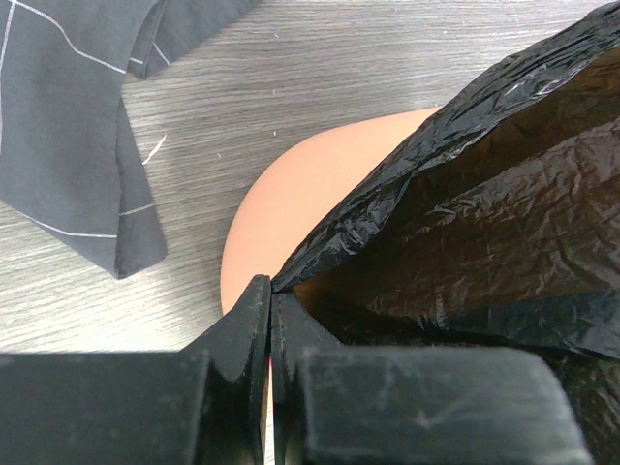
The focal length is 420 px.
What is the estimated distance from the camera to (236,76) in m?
0.27

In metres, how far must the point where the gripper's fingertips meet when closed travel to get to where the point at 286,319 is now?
0.05

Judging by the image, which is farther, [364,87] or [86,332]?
[364,87]

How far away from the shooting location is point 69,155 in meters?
0.20

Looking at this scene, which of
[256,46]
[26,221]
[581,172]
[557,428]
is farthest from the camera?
[256,46]

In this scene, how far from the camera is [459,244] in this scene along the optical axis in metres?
0.15

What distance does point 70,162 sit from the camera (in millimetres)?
202

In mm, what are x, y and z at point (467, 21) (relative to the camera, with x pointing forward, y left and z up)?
(362, -131, 177)

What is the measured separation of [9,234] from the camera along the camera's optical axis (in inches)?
8.52

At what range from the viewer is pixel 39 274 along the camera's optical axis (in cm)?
22.7

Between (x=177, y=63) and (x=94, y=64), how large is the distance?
0.166 feet

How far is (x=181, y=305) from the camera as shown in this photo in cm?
27.4

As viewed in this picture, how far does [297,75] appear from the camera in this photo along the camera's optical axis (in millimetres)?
290

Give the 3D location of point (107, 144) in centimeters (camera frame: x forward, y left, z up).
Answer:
(22.3, 11.2, 4.9)

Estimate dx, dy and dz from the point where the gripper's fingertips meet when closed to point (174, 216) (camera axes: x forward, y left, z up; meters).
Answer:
(0.114, 0.072, 0.029)

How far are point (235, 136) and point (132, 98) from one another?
0.07 meters

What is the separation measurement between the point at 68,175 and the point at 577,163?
8.60 inches

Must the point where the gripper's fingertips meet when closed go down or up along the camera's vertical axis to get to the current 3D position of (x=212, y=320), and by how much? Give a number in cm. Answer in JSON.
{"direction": "down", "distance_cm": 4.3}

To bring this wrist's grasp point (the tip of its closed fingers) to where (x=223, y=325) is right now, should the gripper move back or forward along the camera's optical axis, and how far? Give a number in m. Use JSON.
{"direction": "back", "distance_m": 0.054}

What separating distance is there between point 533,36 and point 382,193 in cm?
38.7

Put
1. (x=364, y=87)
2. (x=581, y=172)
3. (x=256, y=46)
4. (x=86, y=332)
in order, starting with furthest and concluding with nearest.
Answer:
(x=364, y=87) → (x=256, y=46) → (x=86, y=332) → (x=581, y=172)

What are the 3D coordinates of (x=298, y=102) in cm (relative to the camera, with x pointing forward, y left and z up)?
(29.4, 0.8, 9.1)

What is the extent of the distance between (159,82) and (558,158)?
209mm

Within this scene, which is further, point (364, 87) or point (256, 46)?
point (364, 87)

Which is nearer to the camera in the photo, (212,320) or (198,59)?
(198,59)

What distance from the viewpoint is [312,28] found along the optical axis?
11.40 inches
